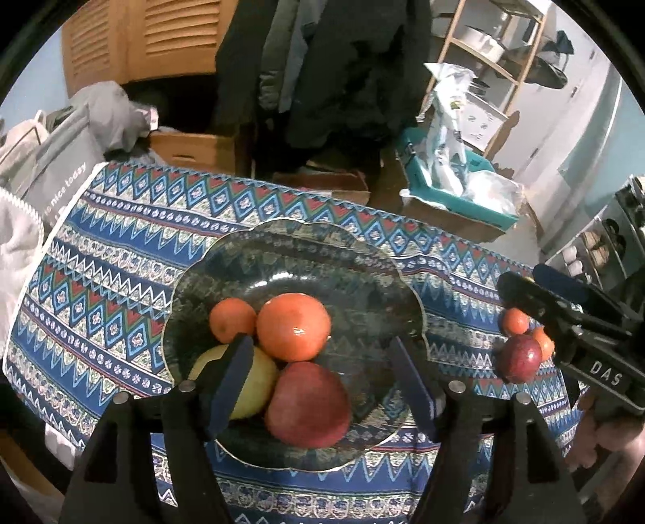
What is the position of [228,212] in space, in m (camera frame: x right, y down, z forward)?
(-0.122, -0.079, 0.306)

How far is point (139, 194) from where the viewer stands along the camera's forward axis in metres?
0.28

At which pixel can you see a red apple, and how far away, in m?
(308, 405), 0.160 m

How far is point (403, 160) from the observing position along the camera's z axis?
21.19 inches

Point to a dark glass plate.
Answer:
(323,258)

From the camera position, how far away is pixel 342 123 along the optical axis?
540 millimetres

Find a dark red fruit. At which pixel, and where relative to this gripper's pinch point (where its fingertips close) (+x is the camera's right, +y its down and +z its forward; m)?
(520, 357), offset (0.267, 0.079, 0.104)

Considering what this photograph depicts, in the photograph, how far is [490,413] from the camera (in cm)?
6.0

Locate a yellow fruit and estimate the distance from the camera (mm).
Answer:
[258,387], 171 mm

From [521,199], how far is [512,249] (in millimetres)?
816

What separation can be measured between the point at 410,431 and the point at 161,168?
48.2 cm

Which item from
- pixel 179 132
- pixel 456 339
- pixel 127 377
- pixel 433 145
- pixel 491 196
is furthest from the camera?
pixel 179 132

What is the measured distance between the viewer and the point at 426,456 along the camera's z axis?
17.8 centimetres

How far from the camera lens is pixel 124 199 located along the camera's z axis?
0.906ft

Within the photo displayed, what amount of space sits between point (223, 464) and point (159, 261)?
0.785 ft

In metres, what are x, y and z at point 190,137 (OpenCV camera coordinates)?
(-0.407, -0.418, 0.610)

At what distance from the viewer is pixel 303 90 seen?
0.39 meters

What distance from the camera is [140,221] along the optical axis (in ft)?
0.89

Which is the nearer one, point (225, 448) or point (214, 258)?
point (225, 448)

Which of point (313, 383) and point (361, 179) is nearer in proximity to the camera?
point (313, 383)

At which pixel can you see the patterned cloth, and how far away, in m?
(121, 262), 0.240 m

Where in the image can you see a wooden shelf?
[485,60]

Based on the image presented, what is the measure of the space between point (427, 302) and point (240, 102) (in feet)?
1.76
